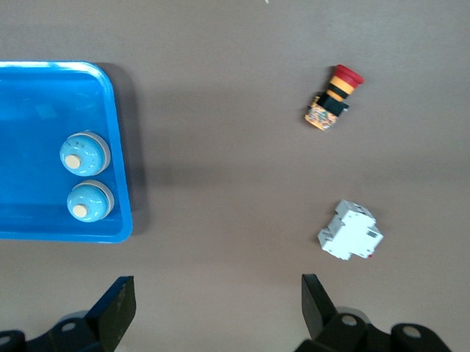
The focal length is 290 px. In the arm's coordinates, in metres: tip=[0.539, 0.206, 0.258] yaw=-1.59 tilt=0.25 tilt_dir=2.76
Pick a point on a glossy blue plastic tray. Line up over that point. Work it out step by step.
Glossy blue plastic tray: pixel (53, 100)
Spot straight below the gripper: (243, 156)
Offset right in the picture ~ -0.265 m
Offset up in the picture ~ 0.081 m
Picture right, in the arm's axes = (cos(yaw), sin(yaw)) = (cos(-1.59), sin(-1.59)) = (-0.019, -1.000)
Picture up, in the arm's axes = (-sin(yaw), cos(yaw)) = (1.000, -0.019)
Move = offset right * picture right + offset up * picture up = -0.265 * (-0.019, -1.000) + 0.081 * (1.000, -0.019) = (0.086, 0.263) m
Target = tip + move = (0.539, 0.206) + (0.086, 0.263) = (0.625, 0.469) m
Length of the move = sqrt(0.086**2 + 0.263**2) = 0.277 m
Already lined up (within 0.02 m)? 0.277 >= 0.02, so no
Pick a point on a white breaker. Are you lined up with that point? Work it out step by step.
White breaker: pixel (351, 234)
Spot straight below the gripper: (243, 156)
Offset right in the picture ~ 0.156 m
Offset up in the picture ~ -0.104 m
Picture right, in the arm's axes = (cos(yaw), sin(yaw)) = (cos(-1.59), sin(-1.59)) = (-0.019, -1.000)
Picture up, in the arm's axes = (-sin(yaw), cos(yaw)) = (1.000, -0.019)
Move = offset right * picture right + offset up * picture up = 0.156 * (-0.019, -1.000) + (-0.104) * (1.000, -0.019) = (-0.107, -0.154) m
Target = tip + move = (0.539, 0.206) + (-0.107, -0.154) = (0.432, 0.052) m
Length of the move = sqrt((-0.107)**2 + (-0.154)**2) = 0.188 m
Lined up (within 0.02 m)? 0.188 >= 0.02, so no
